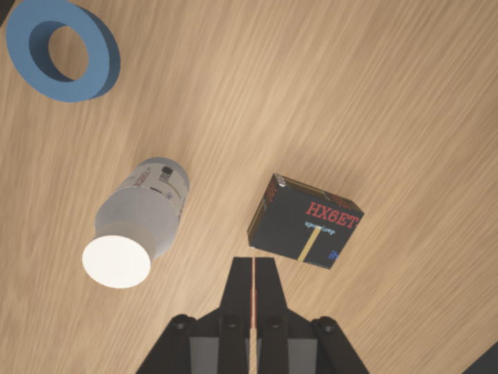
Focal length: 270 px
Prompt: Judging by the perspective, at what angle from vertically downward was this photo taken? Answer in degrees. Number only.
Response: 24

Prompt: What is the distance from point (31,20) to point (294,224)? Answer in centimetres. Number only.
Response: 20.6

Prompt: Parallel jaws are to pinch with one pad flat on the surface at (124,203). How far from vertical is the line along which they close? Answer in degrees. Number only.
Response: 64

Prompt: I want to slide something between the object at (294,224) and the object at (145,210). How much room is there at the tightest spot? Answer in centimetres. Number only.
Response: 5.8

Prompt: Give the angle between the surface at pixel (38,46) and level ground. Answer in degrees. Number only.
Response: 90

